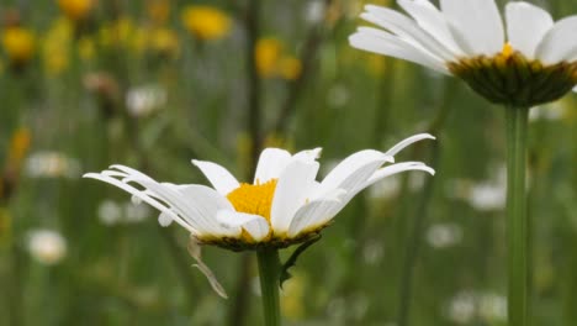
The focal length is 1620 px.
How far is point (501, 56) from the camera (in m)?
0.640
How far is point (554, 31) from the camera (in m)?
0.629
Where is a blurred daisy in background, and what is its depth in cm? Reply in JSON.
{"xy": [47, 246], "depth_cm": 133.6}
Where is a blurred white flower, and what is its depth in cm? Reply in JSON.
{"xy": [52, 166], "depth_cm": 147.4}
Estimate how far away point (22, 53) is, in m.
1.281
